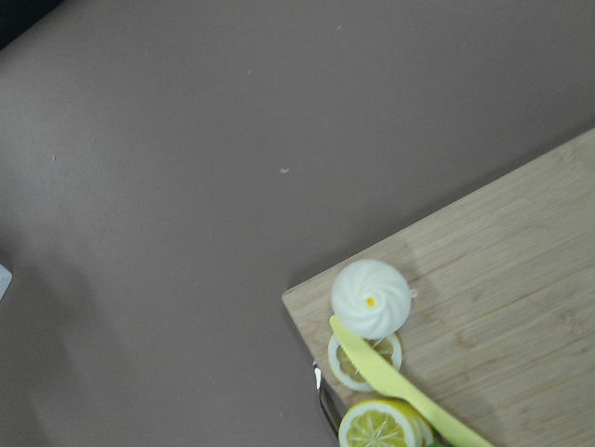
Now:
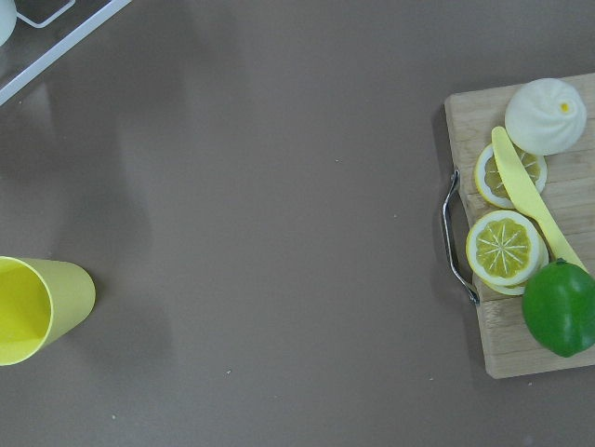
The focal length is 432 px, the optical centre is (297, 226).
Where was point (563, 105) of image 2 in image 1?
[369, 300]
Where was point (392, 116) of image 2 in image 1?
[246, 322]
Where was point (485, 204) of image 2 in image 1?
[351, 391]
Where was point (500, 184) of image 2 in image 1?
[356, 371]
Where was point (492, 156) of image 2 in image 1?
[339, 345]
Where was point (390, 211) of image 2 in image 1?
[276, 412]
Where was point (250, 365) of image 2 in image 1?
out of view
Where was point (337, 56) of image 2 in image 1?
[181, 282]
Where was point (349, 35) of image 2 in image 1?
[184, 260]
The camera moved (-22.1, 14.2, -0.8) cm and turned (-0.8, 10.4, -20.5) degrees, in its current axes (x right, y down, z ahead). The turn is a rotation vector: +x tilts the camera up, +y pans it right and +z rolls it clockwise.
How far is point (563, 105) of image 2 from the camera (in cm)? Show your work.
In image 1: (369, 300)
Lens distortion: small
Without the rotation = (369, 300) rotated by (0.8, -10.4, 20.5) degrees = (263, 300)
Disparity in x = 263 - 563 = -300 px
Pixels from centre = 263 - 297 = -34 px
Depth = (focal length * move right - pixels from centre * move ahead) / disparity = (432 * (-22.1) - (-34) * (-0.8)) / (-300) = (-9547.2 - 27.2) / (-300) = -9574.4 / (-300) = 31.9 cm
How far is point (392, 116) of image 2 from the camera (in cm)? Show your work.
In image 1: (246, 322)
Lens distortion: small
Without the rotation = (246, 322) rotated by (0.8, -10.4, 20.5) degrees = (134, 281)
Disparity in x = 134 - 392 = -258 px
Pixels from centre = 134 - 297 = -163 px
Depth = (focal length * move right - pixels from centre * move ahead) / disparity = (432 * (-22.1) - (-163) * (-0.8)) / (-258) = (-9547.2 - 130.4) / (-258) = -9677.6 / (-258) = 37.5 cm
